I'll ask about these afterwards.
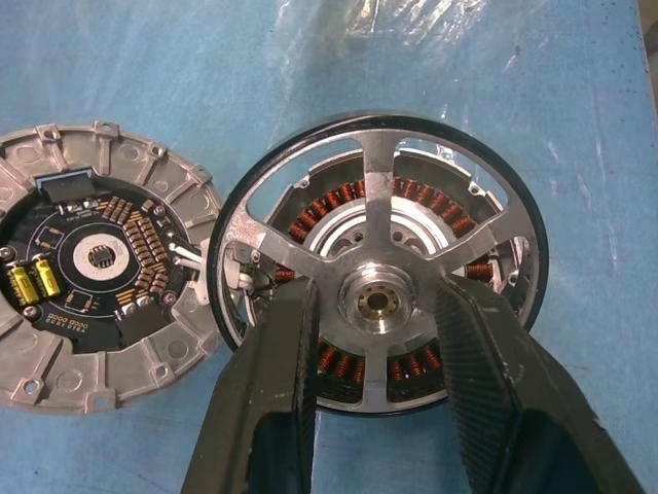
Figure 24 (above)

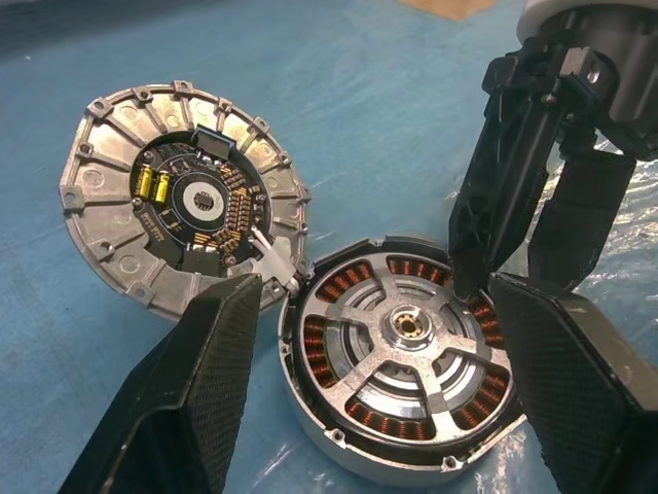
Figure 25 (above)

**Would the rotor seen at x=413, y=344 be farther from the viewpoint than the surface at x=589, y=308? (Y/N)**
Y

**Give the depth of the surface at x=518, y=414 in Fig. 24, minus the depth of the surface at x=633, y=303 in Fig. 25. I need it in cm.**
-14.4

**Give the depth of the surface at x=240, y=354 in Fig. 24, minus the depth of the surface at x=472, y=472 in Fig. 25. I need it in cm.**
-7.8

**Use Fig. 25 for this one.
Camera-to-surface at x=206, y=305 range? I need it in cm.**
8.1

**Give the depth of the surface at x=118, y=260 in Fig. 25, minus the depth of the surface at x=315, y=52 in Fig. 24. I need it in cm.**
-11.5

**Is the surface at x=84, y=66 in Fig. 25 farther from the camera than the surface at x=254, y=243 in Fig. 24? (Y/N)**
Y

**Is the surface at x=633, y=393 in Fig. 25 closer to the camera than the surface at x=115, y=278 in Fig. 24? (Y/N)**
Y

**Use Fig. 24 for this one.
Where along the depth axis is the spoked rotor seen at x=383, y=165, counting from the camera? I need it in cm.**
9.1

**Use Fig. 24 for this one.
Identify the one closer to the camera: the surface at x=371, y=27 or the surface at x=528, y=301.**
surface at x=528, y=301

